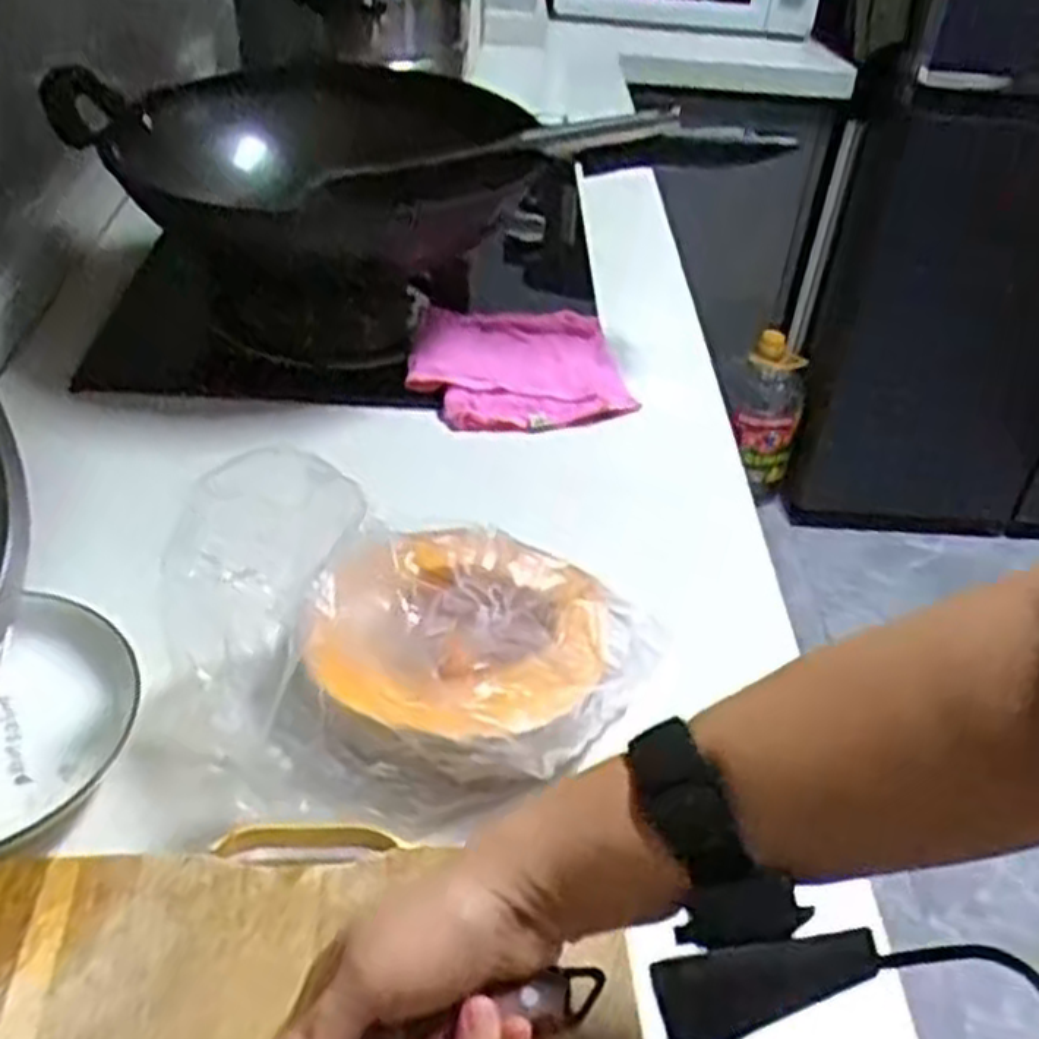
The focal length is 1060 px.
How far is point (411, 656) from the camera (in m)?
0.517
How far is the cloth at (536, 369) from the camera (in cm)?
86.8
